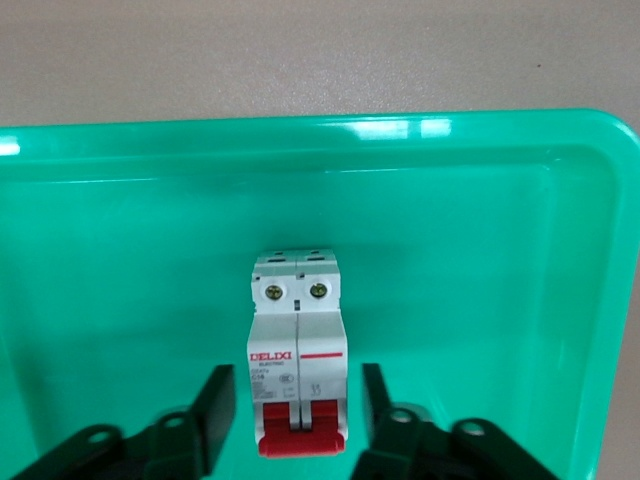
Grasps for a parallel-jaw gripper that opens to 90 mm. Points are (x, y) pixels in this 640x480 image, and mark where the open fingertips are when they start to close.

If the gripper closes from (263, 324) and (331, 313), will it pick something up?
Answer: No

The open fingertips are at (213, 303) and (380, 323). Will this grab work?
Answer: Yes

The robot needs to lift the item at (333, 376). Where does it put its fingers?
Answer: [[229, 343], [366, 338]]

